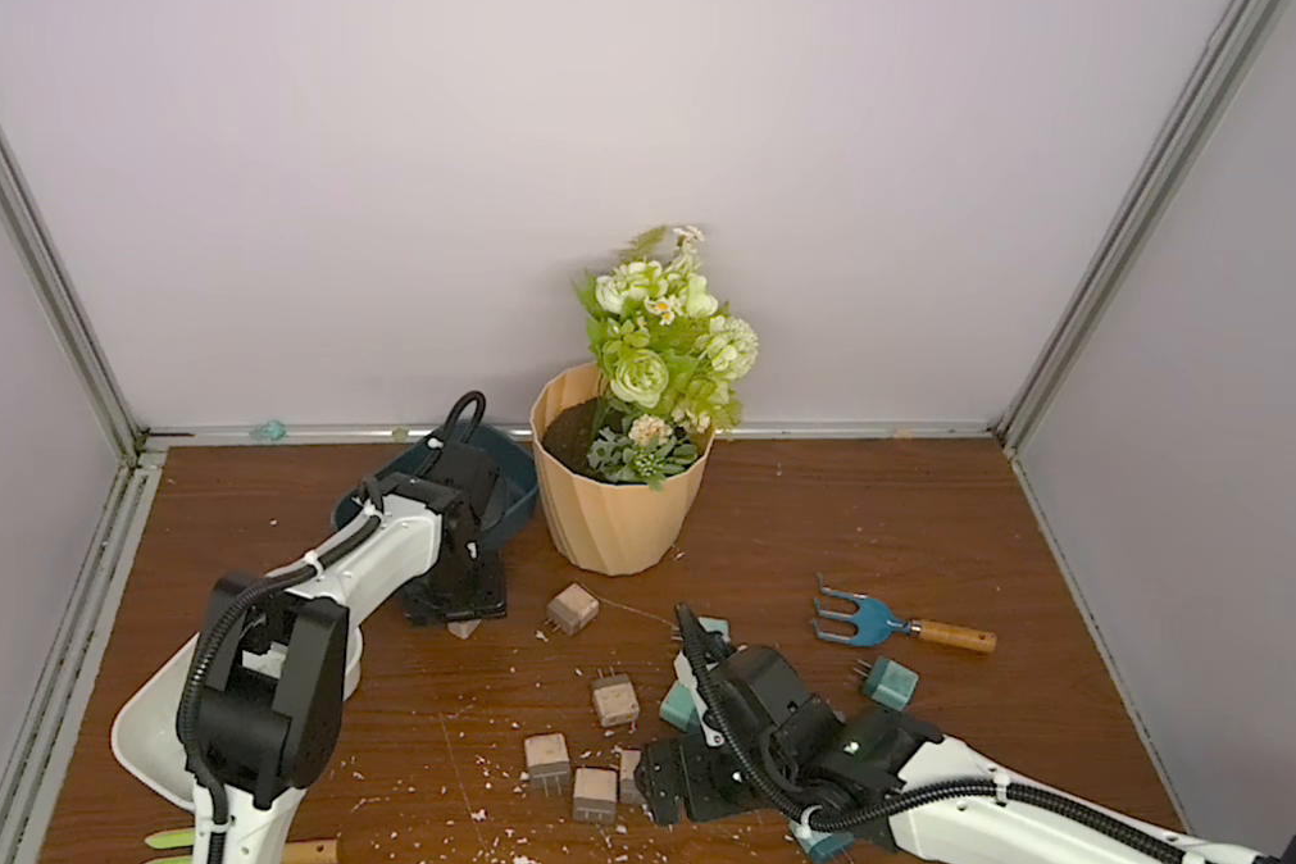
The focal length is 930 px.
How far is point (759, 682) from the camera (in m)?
0.65
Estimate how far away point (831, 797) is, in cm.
59.2
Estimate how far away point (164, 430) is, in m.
1.29
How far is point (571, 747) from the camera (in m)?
0.94
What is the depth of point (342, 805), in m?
0.91
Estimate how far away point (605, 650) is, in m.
1.03
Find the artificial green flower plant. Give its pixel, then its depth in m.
(673, 359), 0.919 m
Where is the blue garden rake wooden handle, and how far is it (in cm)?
(876, 622), 104.7 cm
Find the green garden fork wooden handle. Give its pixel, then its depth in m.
(298, 855), 0.865 m
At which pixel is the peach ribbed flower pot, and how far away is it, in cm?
(608, 526), 99.1 cm
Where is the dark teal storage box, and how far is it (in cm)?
(509, 458), 113.8 cm
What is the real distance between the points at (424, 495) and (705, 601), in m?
0.41
